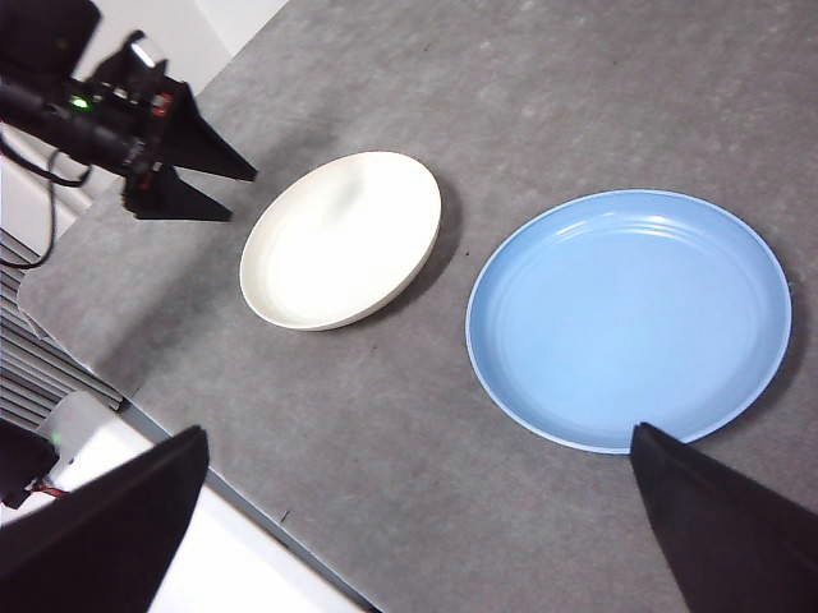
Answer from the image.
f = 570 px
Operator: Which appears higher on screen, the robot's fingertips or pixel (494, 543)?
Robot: the robot's fingertips
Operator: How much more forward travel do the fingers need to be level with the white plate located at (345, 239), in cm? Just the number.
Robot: 42
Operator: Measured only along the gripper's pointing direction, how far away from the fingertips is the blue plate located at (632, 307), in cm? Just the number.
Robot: 26
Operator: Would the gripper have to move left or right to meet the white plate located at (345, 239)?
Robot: left
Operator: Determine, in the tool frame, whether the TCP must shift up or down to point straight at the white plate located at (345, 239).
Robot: down
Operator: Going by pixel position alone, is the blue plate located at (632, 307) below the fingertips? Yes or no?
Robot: no
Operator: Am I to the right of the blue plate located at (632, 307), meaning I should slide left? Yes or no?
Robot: no
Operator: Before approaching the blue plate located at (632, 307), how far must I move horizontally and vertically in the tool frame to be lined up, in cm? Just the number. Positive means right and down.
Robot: [14, 7]
